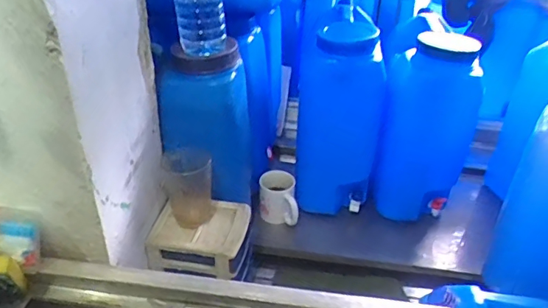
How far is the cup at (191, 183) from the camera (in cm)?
90.0
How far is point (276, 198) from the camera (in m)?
1.047
